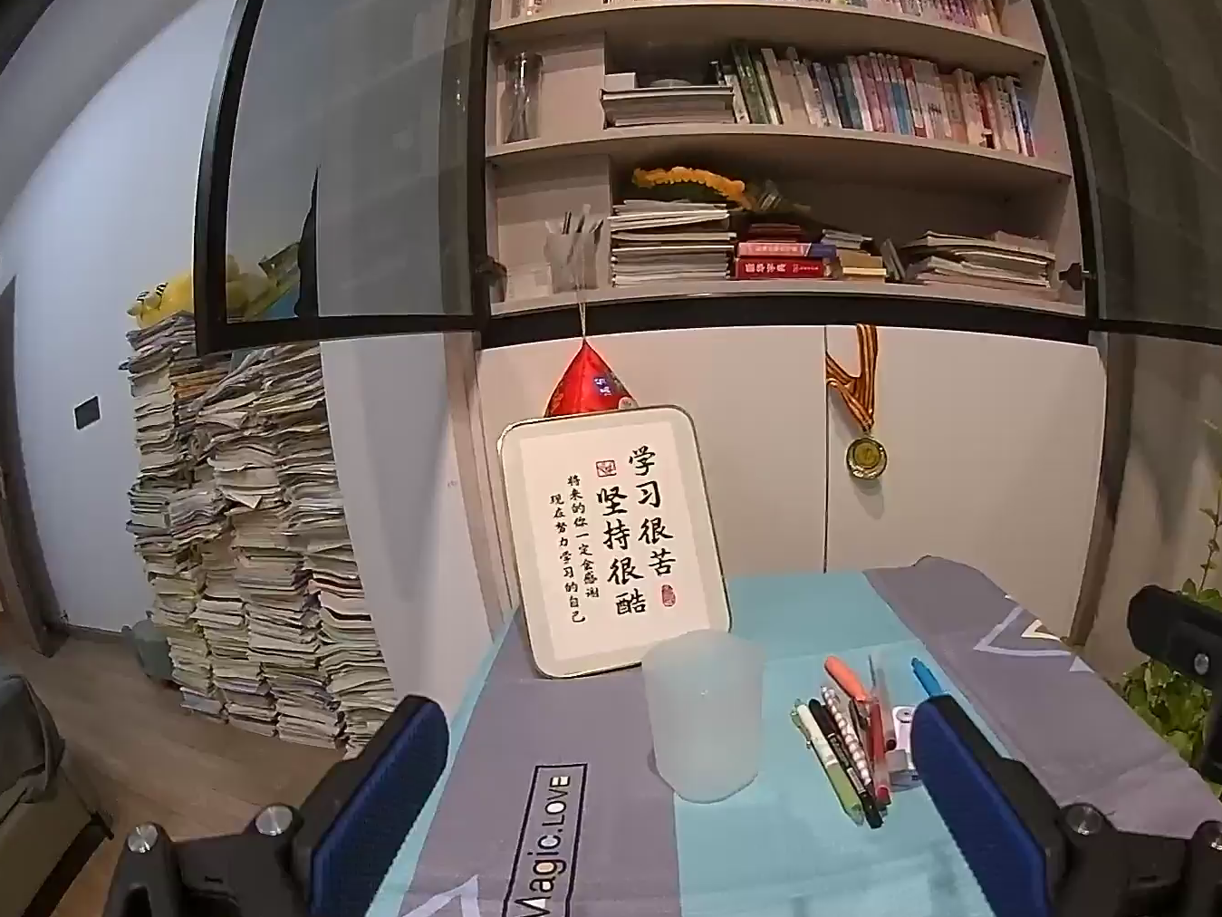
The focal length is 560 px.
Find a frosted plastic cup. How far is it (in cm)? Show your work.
Position in the image: (695, 749)
Edges: (651, 723), (761, 708)
Size in pixels = sqrt((761 - 651)**2 + (723 - 708)**2) = 111 px
True size ~ 6.9 cm
Distance from the camera = focal length * true size / size in pixels = 560 * 6.9 / 111 = 34.8 cm
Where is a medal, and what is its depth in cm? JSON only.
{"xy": [866, 458], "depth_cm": 79.2}
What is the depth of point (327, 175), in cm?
39.3
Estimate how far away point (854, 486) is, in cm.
82.3
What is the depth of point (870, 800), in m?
0.322
